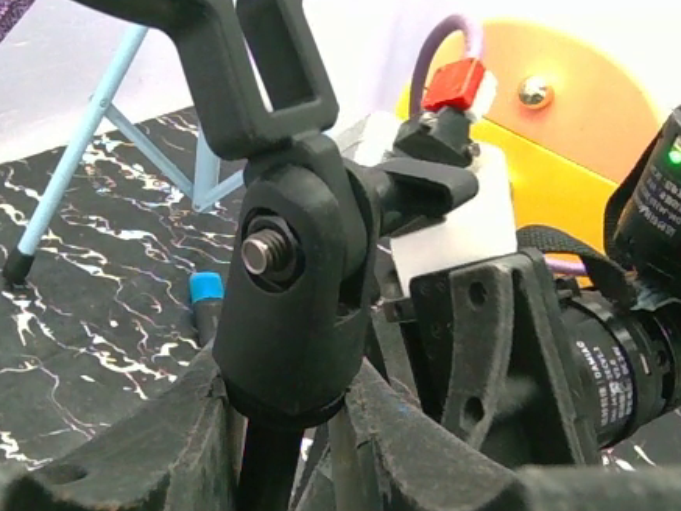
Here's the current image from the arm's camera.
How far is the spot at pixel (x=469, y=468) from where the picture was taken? about 78mm
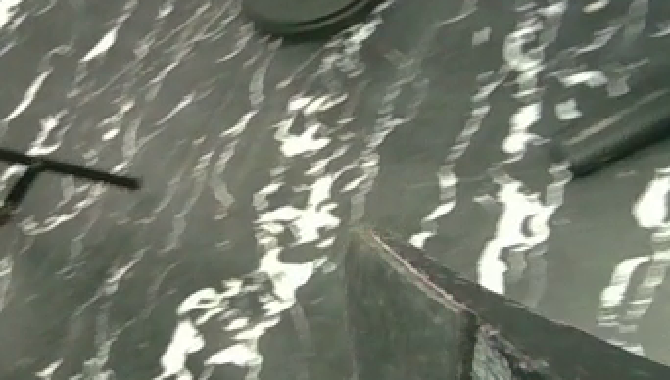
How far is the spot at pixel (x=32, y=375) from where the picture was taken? about 473mm
